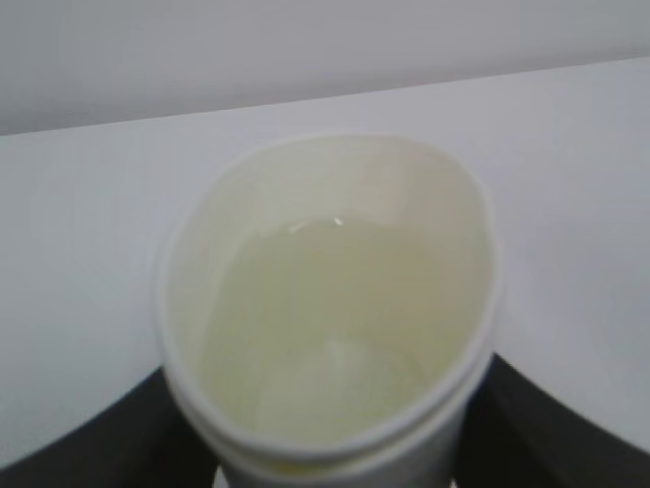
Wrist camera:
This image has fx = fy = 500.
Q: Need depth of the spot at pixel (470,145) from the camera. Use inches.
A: 11.4
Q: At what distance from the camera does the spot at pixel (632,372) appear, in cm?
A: 16.5
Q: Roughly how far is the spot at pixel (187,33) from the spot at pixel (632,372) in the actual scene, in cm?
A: 28.3
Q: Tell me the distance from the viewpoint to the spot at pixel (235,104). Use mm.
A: 340
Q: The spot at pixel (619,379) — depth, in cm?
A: 16.3
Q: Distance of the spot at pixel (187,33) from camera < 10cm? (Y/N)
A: N
